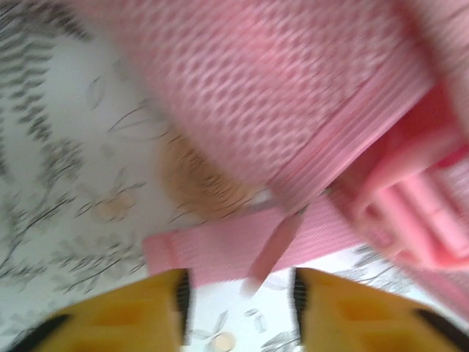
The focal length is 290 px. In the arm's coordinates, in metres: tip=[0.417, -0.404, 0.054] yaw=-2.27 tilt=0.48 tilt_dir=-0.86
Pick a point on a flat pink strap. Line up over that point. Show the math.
Flat pink strap: pixel (220, 254)
Where the gripper would land: (236, 256)
Offset right in the image ≈ -0.007 m
Offset up in the image ≈ 0.002 m
Image right, in the arm's axes = (cos(yaw), sin(yaw)) = (cos(-2.27), sin(-2.27)) = (-0.644, -0.765)
Image up, in the arm's axes = (-sin(yaw), cos(yaw)) = (0.765, -0.644)
Move = offset right × image right + offset up × image up = -0.007 × (-0.644, -0.765) + 0.002 × (0.765, -0.644) = (0.006, 0.004) m
Goal = tip + move = (0.417, -0.404) + (0.006, 0.004) = (0.423, -0.400) m
Length of the move = √(0.006² + 0.004²) = 0.007 m
Lined up before the move (within 0.02 m)? 0.007 < 0.02, so yes
